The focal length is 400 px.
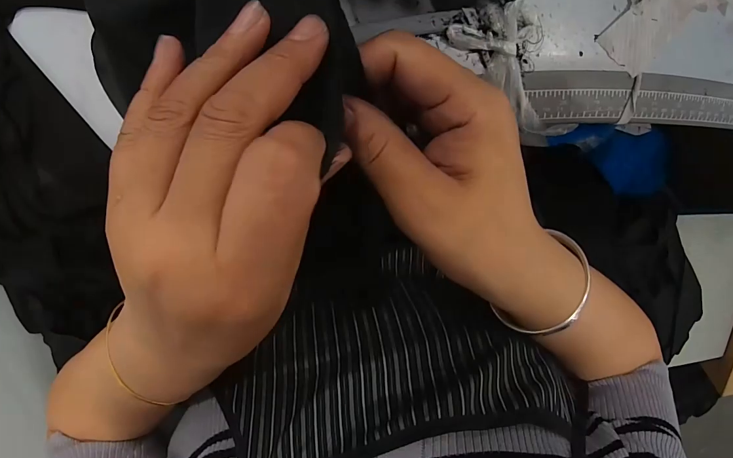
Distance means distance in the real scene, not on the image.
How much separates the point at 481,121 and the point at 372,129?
0.04 metres

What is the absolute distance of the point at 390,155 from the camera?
0.519 feet

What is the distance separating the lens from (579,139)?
0.81 m

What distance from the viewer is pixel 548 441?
18.0cm

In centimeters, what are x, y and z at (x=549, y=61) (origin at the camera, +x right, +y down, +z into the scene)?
(11.7, -10.4, 21.5)

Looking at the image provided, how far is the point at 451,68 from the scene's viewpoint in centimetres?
14.2

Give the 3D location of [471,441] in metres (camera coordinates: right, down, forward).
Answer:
(0.058, 0.104, 0.180)

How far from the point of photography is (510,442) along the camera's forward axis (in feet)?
0.58

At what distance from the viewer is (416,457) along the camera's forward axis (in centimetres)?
17.0

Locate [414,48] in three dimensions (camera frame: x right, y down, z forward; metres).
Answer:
(0.021, -0.068, 0.141)

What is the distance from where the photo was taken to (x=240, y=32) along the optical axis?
0.12 metres

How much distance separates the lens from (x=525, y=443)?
0.18 meters

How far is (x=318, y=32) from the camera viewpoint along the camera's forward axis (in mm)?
127
